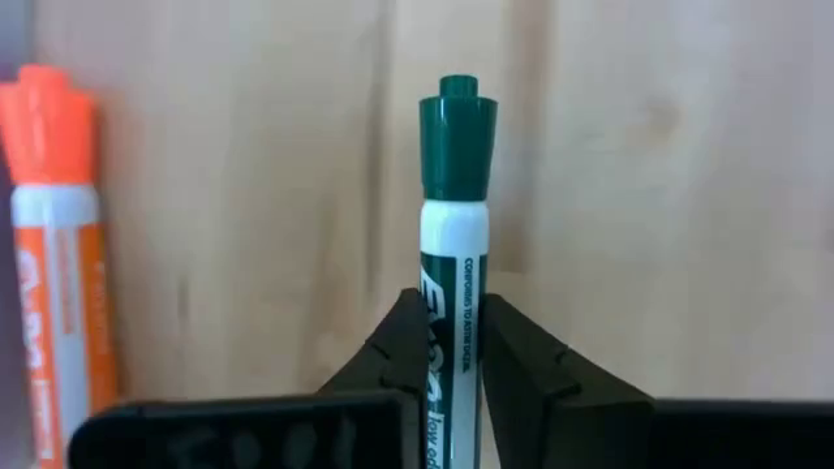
[request] Estimate the vertical offset, in the gripper frame, from the end-effector axis to the green-capped marker at column 454, row 235.
[reply] 1.0 inches up.
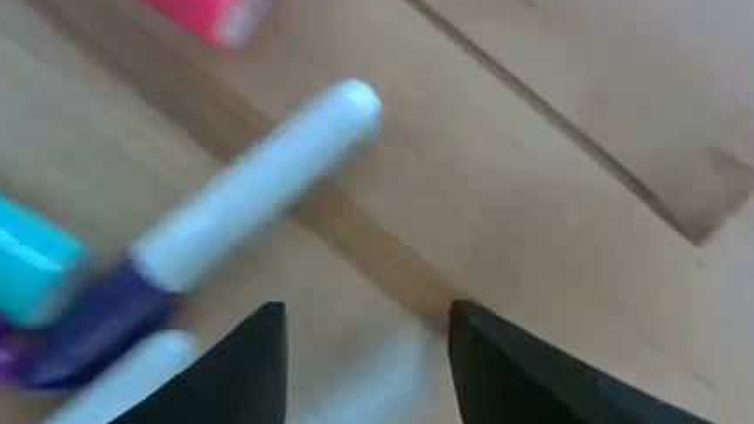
[request] Estimate the vertical offset, in the gripper frame, from the end-effector axis to the thin white marker at column 260, row 186.
[reply] 1.1 inches up.
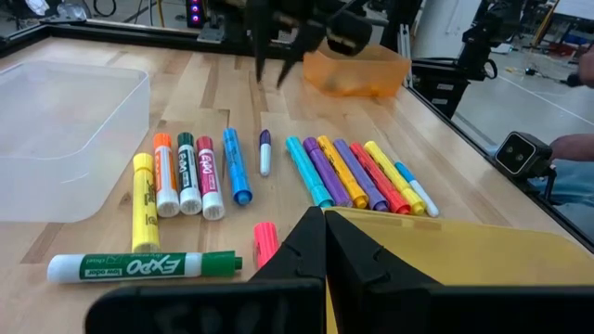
[request] Estimate the vertical offset, in the gripper frame, from the end-effector axis to the pink stub at column 266, row 243.
[reply] 3.1 inches down.
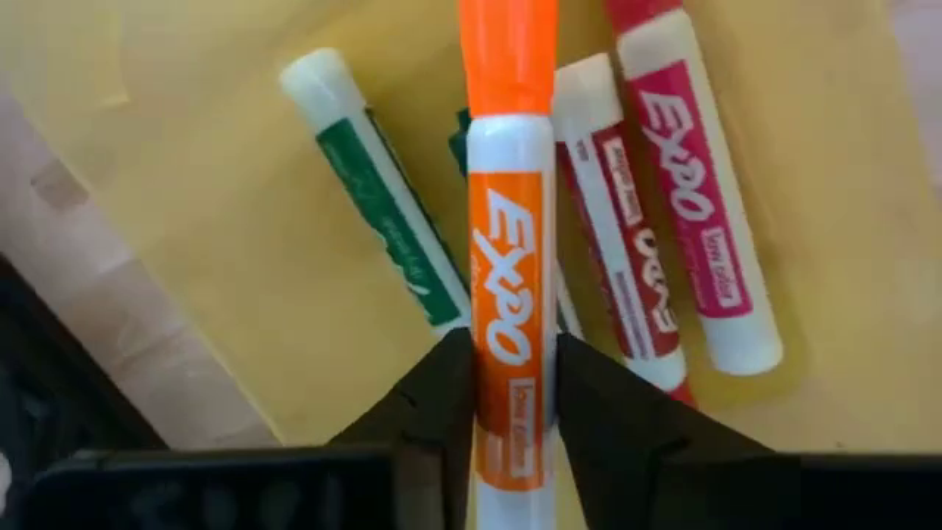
[request] Estimate the vertical offset, in the gripper frame, from the end-effector axis to the green marker at column 376, row 208.
[reply] 1.1 inches up.
